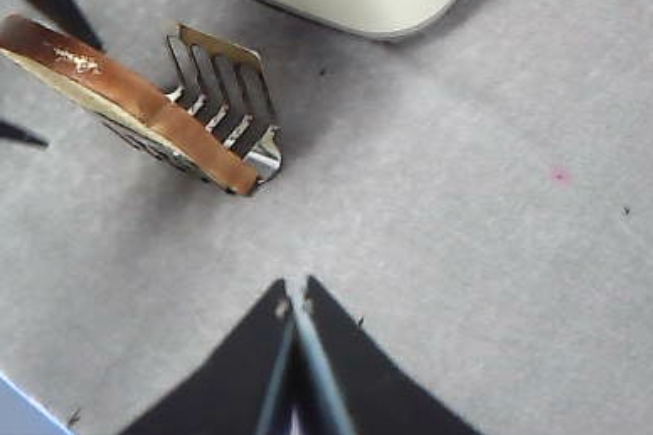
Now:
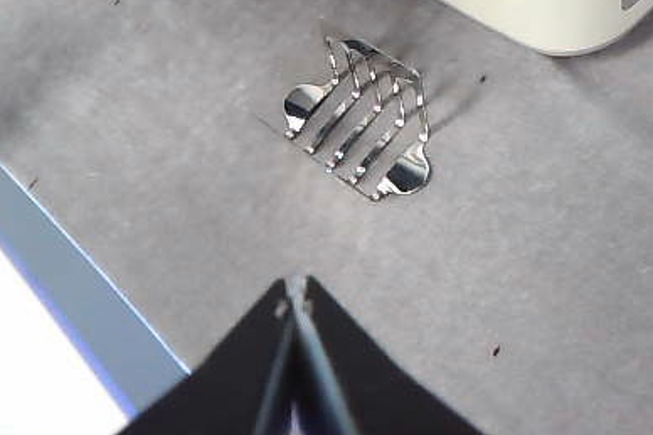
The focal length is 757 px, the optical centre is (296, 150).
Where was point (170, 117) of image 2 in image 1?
[9, 148]
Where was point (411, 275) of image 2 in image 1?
[270, 264]
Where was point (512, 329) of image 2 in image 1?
[373, 298]
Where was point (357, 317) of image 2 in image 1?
[219, 315]
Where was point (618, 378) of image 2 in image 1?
[479, 327]
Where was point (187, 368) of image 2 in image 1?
[37, 402]
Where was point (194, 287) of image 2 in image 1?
[41, 315]
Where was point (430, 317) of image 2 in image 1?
hidden
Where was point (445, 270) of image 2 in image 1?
[303, 254]
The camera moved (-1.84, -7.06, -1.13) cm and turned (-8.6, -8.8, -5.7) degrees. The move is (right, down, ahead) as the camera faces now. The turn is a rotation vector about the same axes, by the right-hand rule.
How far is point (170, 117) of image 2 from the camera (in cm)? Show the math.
In image 1: (9, 148)
Lens distortion: small
Corrected for the turn = (9, 148) rotated by (8.6, 8.8, 5.7) degrees = (140, 14)
Parallax in y = 14 − 117 = -103 px
Pixels from centre = 14 − 150 = -136 px
Depth = (focal length × move down − pixels from centre × move ahead) ÷ parallax = (757 × (-7.06) − (-136) × (-1.13)) ÷ (-103) = (-5344.42 − 153.68) ÷ (-103) = -5498.1 ÷ (-103) = 53.4 cm
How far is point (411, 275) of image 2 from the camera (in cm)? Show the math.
In image 1: (270, 264)
Lens distortion: small
Corrected for the turn = (270, 264) rotated by (8.6, 8.8, 5.7) degrees = (381, 152)
Parallax in y = 152 − 275 = -123 px
Pixels from centre = 152 − 150 = 2 px
Depth = (focal length × move down − pixels from centre × move ahead) ÷ parallax = (757 × (-7.06) − 2 × (-1.13)) ÷ (-123) = (-5344.42 − (-2.26)) ÷ (-123) = -5342.16 ÷ (-123) = 43.4 cm
